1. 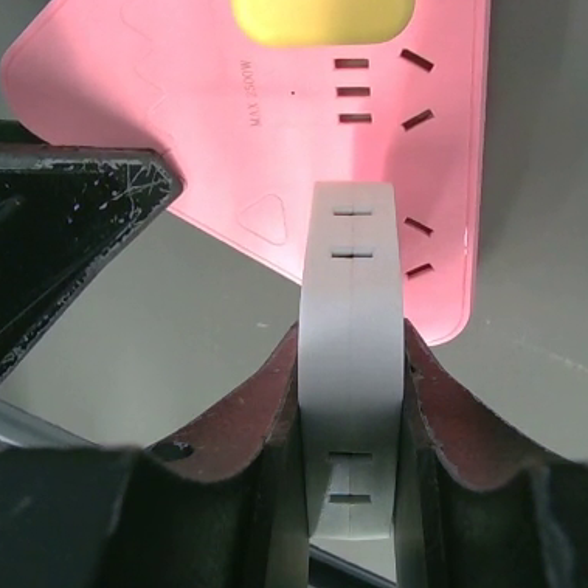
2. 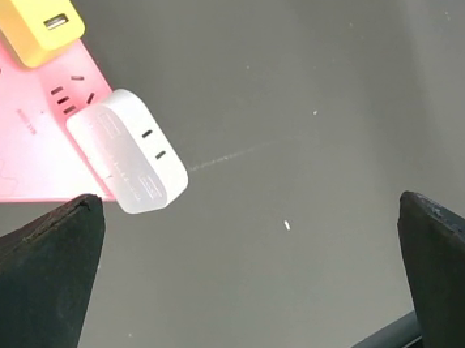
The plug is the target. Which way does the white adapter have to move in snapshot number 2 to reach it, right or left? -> left
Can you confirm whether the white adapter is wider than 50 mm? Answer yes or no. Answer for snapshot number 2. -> yes
